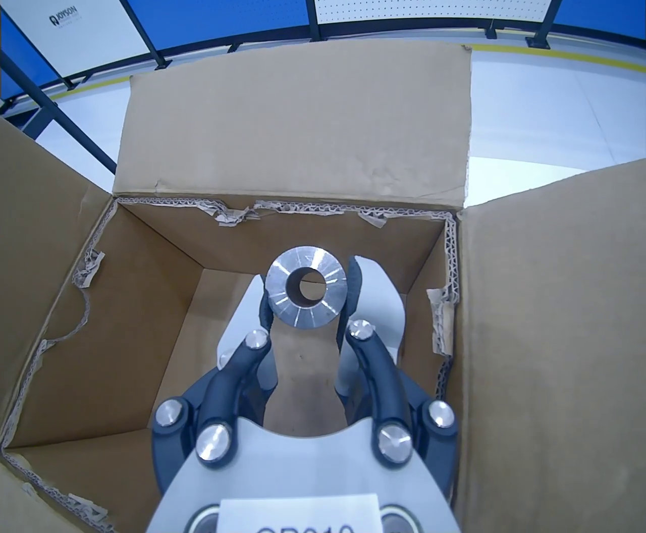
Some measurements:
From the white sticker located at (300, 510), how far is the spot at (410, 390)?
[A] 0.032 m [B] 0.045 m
B
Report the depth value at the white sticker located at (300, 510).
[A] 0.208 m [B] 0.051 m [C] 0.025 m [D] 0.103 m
B
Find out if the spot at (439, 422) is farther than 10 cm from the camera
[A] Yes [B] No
B
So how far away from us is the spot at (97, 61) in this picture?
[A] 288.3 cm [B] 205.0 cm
B
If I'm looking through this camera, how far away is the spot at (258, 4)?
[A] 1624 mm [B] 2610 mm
A
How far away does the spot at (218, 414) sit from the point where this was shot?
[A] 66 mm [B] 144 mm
A
